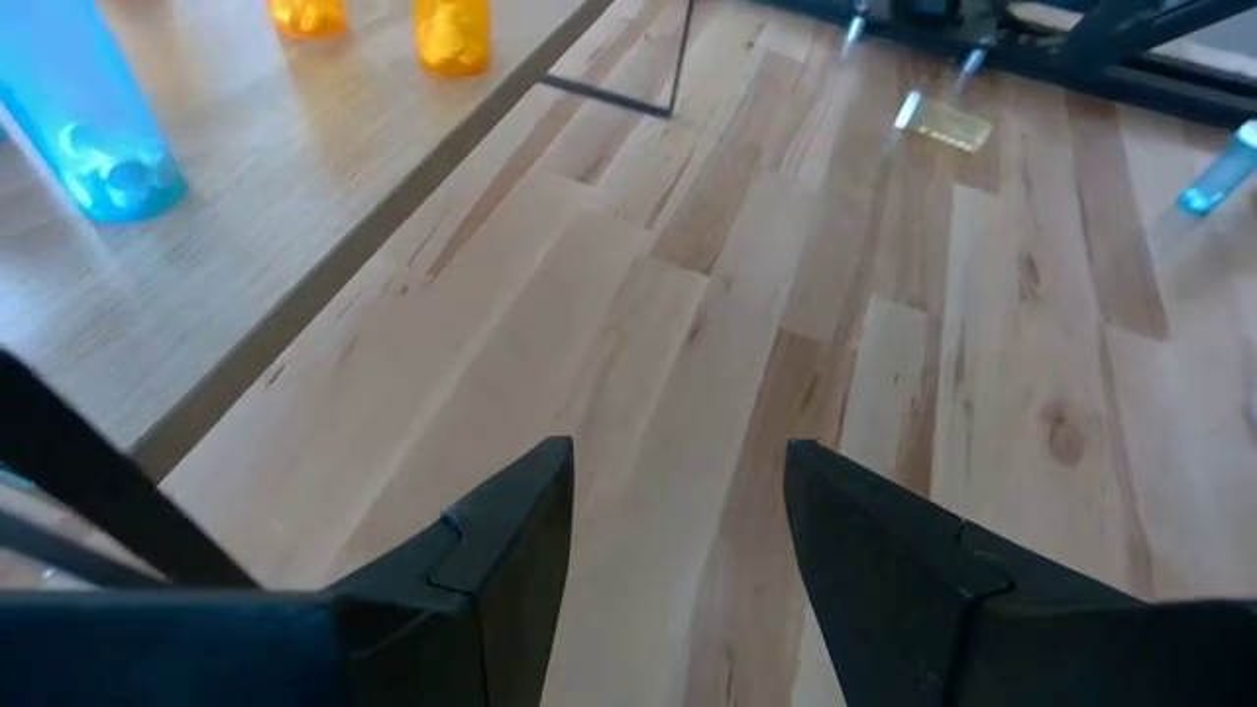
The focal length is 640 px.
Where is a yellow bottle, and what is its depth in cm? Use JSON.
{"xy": [456, 30], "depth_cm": 19.0}
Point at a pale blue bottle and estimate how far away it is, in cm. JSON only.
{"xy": [71, 97], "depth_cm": 12.8}
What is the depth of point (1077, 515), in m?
0.30
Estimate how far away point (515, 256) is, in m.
0.36
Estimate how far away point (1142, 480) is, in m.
0.32
